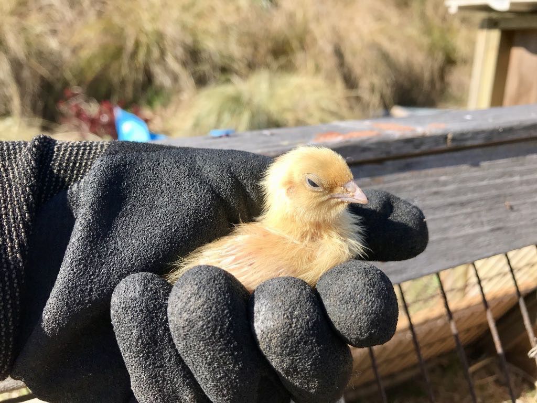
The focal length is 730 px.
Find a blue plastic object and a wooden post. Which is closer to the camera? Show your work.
Blue plastic object: at (132, 127), depth: about 194.4 cm
Wooden post: at (489, 66), depth: about 234.5 cm
Depths: 194.4 < 234.5
Closer to the camera: blue plastic object
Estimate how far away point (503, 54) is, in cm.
231.5
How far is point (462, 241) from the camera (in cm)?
130.8
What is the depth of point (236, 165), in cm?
106.2
